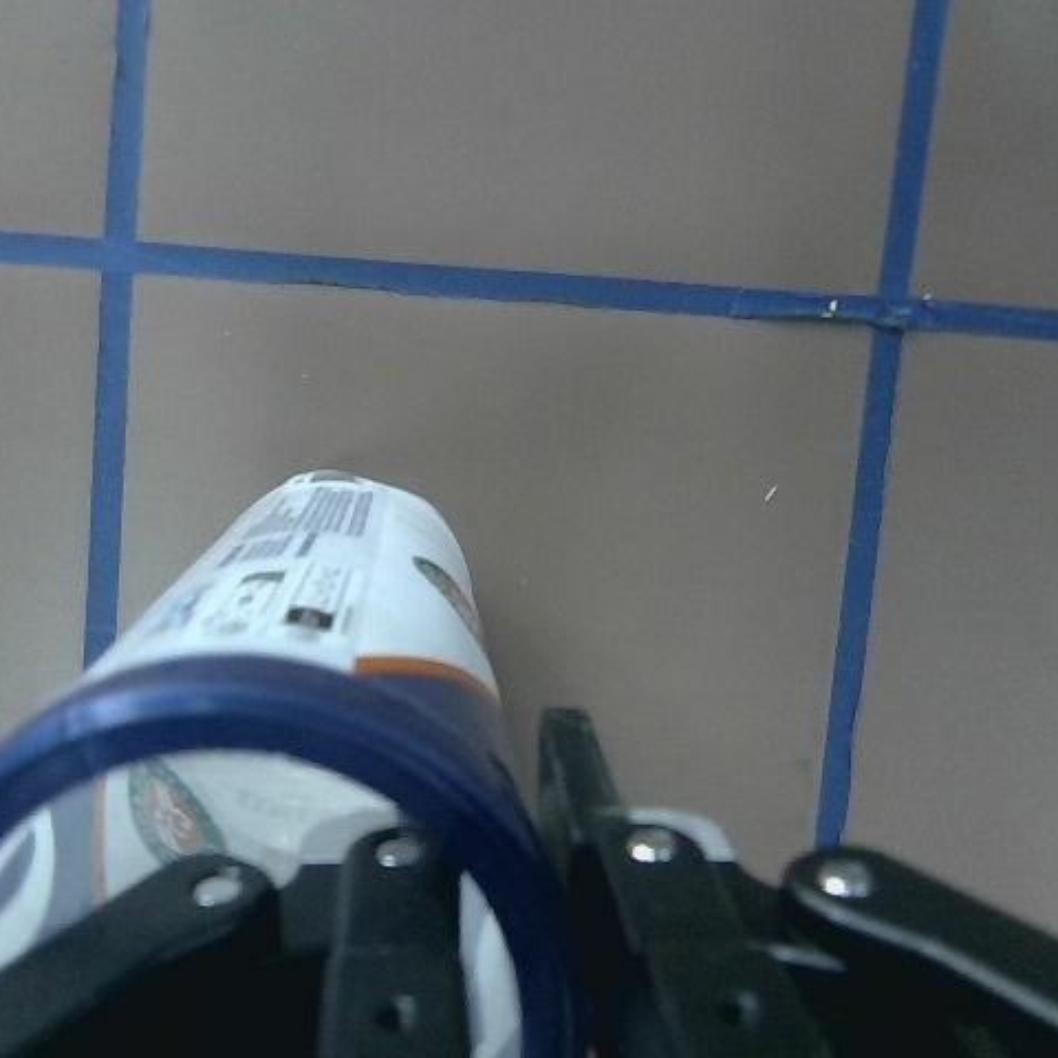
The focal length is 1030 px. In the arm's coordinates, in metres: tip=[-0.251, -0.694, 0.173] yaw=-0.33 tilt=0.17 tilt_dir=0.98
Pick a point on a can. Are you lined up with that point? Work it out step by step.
Can: at (303, 699)
Spot straight below the gripper: (500, 775)
Gap right in the image ≈ -0.026 m
Gap up in the image ≈ 0.021 m
Image right, in the arm's axes = (cos(yaw), sin(yaw)) = (cos(-0.33), sin(-0.33)) = (0.946, -0.324)
Image up, in the arm's axes = (-sin(yaw), cos(yaw)) = (0.324, 0.946)
Move = gap right × image right + gap up × image up = -0.026 × (0.946, -0.324) + 0.021 × (0.324, 0.946) = (-0.018, 0.028) m
Goal = tip + move = (-0.251, -0.694) + (-0.018, 0.028) = (-0.269, -0.666) m
Length of the move = √((-0.018)² + 0.028²) = 0.033 m
Lined up (within 0.02 m)? 0.033 ≥ 0.02, so no
